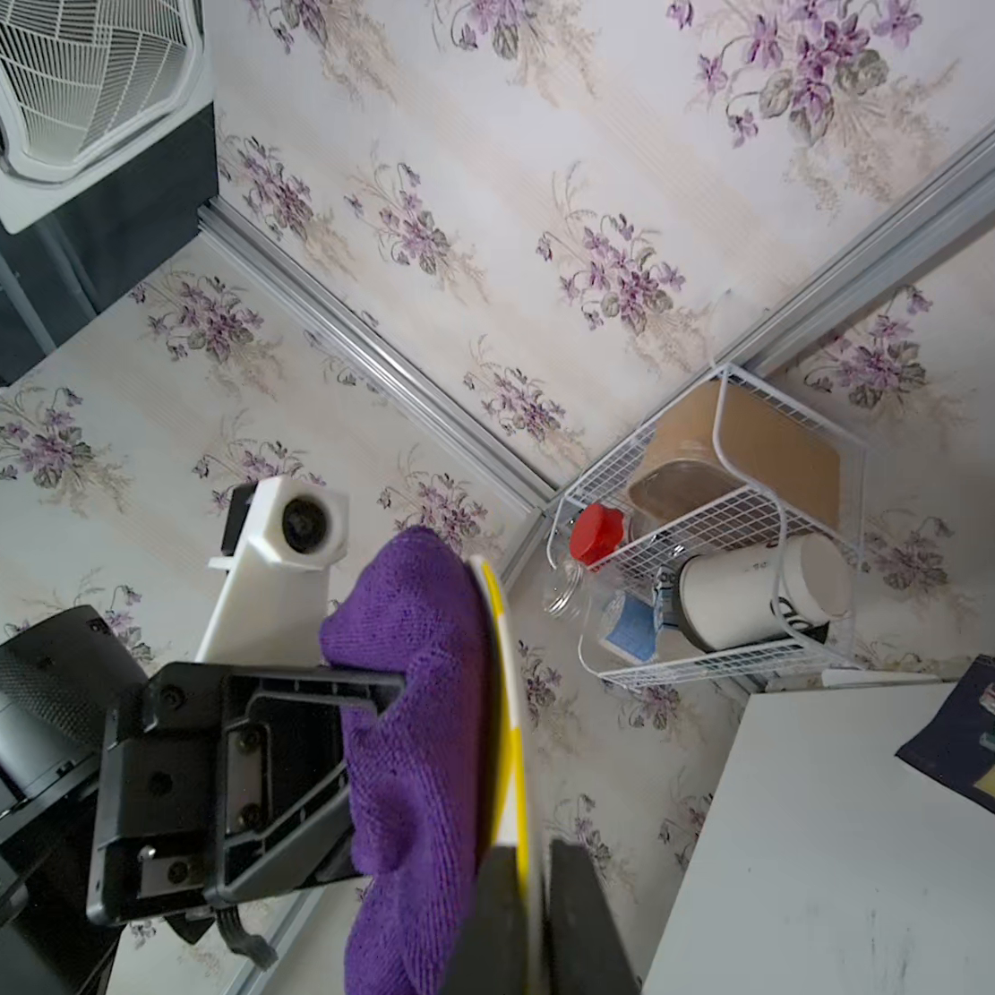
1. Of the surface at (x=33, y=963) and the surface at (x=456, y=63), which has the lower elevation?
the surface at (x=33, y=963)
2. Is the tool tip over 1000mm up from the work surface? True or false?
false
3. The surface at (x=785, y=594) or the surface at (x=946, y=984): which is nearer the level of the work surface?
the surface at (x=946, y=984)
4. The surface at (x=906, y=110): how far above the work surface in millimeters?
420mm
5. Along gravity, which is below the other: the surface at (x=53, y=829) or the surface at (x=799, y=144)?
the surface at (x=799, y=144)
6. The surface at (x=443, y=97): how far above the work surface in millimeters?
691mm
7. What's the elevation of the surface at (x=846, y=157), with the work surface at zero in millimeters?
425mm
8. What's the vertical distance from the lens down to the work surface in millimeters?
503mm
